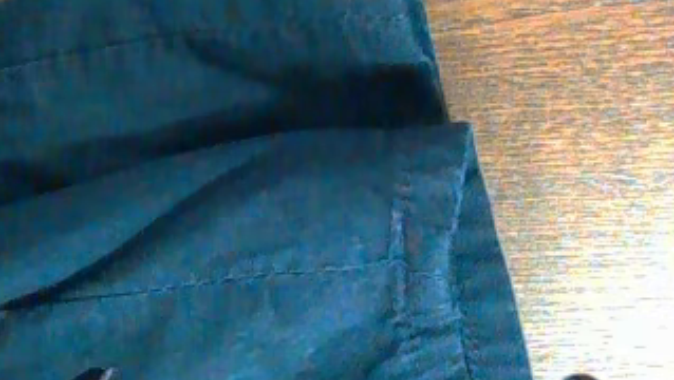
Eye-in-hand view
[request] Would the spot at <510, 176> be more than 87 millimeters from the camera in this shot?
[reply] yes
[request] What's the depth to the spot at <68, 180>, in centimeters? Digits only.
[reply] 16
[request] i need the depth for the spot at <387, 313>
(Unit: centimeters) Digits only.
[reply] 15
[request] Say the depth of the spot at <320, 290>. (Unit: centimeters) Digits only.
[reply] 15
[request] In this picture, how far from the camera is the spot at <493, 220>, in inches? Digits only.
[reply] 6
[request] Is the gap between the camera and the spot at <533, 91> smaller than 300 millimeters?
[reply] yes
